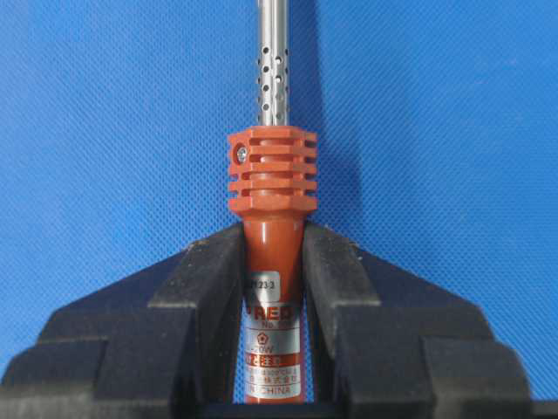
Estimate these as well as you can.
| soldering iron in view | Yes |
